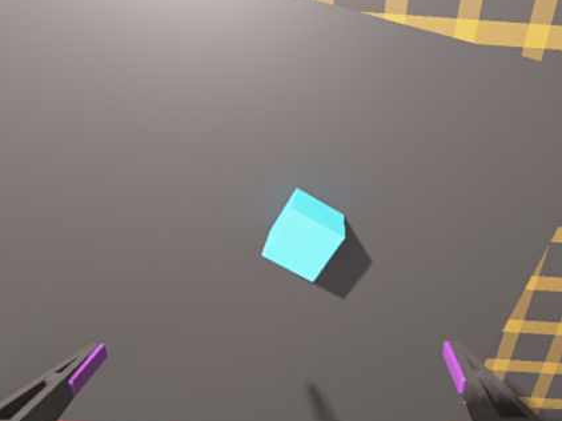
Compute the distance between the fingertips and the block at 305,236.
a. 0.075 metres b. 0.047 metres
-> a
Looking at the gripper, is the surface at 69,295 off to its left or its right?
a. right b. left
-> b
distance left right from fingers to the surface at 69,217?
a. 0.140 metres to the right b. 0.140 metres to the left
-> b
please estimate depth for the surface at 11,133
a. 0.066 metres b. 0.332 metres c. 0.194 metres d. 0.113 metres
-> c
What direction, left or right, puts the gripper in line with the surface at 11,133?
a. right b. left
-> b
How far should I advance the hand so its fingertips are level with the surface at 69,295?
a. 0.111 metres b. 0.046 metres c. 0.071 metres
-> a
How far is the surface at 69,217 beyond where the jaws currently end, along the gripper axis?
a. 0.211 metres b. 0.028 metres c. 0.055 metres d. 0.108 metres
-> d
